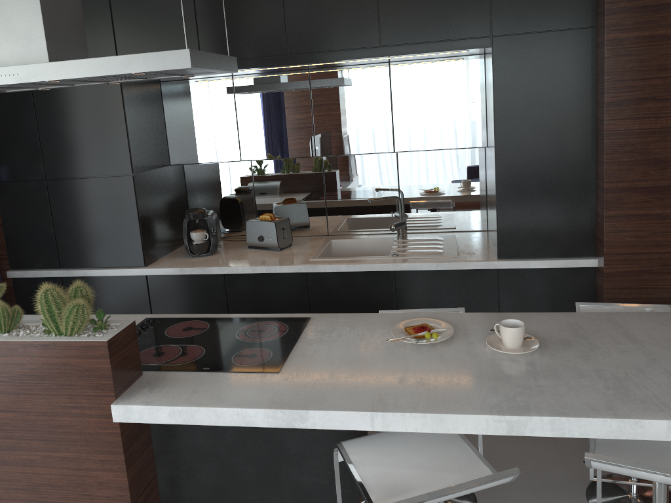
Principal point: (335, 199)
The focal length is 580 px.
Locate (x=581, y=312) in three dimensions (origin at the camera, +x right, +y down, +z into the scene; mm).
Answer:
(978, 449, 2302)

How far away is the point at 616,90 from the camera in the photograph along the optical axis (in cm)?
272

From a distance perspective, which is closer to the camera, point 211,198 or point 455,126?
point 455,126

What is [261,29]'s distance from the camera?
3.10 m

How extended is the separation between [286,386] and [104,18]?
241cm

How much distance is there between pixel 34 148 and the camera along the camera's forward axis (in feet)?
11.4

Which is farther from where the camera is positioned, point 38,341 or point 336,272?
point 336,272

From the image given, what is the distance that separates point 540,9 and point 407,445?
7.08ft

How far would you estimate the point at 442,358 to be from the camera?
2.00 meters

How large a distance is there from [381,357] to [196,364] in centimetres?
66

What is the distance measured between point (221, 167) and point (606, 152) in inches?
95.2

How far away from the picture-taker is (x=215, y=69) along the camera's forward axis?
2.07m

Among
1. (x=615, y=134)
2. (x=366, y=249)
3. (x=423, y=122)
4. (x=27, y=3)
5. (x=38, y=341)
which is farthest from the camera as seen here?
(x=366, y=249)

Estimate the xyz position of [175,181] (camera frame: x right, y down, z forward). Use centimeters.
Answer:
(-108, -13, 392)

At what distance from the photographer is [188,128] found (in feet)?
12.4

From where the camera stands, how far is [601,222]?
2886mm

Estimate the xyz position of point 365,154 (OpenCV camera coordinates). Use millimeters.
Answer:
(196, -296, 3802)

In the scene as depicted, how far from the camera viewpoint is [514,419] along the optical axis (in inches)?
63.6

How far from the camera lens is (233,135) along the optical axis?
3.73 meters

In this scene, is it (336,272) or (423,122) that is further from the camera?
(423,122)

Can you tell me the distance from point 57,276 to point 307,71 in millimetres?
1989

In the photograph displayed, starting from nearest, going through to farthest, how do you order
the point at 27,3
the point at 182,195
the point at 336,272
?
the point at 27,3 < the point at 336,272 < the point at 182,195

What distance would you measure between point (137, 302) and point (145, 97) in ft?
4.13
